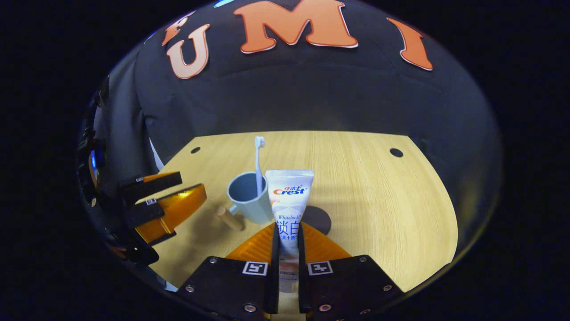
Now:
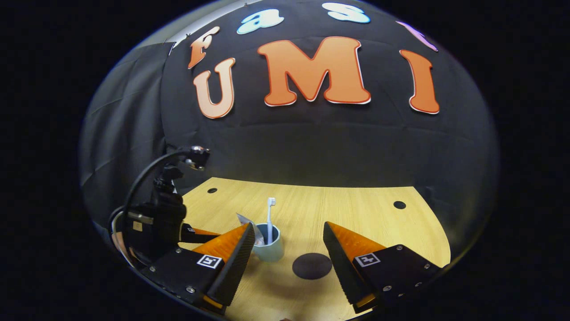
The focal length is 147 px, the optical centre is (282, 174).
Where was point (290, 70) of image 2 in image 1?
[268, 21]
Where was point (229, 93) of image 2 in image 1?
[203, 51]
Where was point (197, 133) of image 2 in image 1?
[174, 97]
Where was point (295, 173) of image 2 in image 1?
[281, 118]
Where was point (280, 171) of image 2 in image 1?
[265, 118]
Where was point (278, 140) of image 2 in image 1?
[259, 85]
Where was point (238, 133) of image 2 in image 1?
[216, 86]
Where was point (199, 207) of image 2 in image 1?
[183, 170]
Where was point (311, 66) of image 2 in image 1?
[291, 17]
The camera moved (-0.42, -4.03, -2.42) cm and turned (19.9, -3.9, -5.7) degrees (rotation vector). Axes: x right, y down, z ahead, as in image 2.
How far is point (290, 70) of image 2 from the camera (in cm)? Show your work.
Same point in image 1: (268, 21)
Lens distortion: too large to triangulate
Depth ≈ 36.1 cm
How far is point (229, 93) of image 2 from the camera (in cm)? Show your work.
Same point in image 1: (203, 51)
Lens distortion: too large to triangulate
Depth ≈ 46.7 cm
